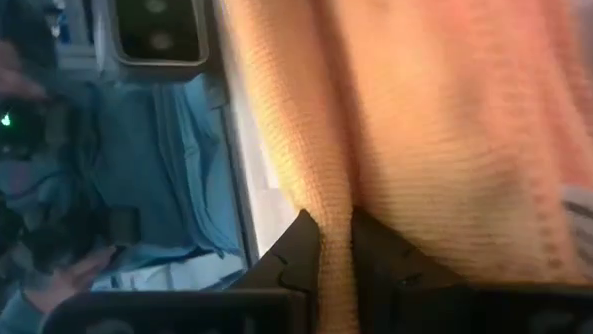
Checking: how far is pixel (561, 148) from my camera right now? 6.4 centimeters
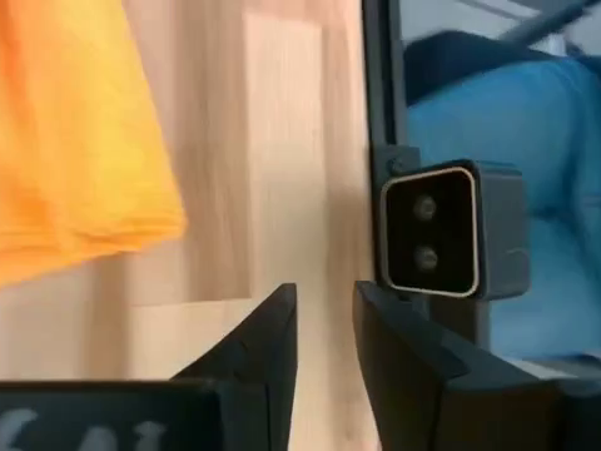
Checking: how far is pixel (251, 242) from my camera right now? 15.2 centimeters
